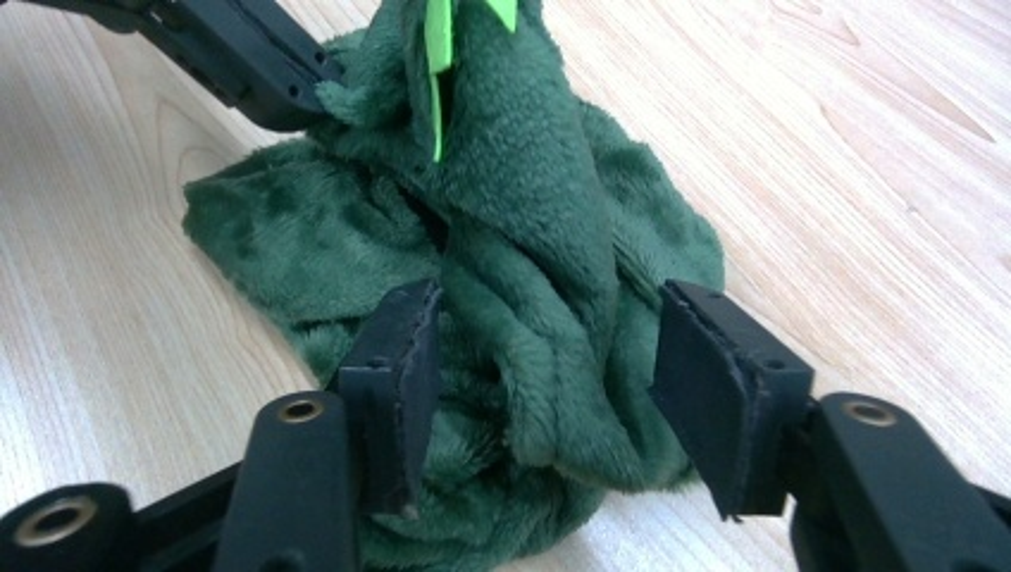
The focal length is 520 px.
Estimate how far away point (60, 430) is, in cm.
14.9
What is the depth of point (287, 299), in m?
0.14
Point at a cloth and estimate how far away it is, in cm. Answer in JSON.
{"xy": [549, 225], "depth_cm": 11.7}
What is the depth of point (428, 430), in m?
0.09
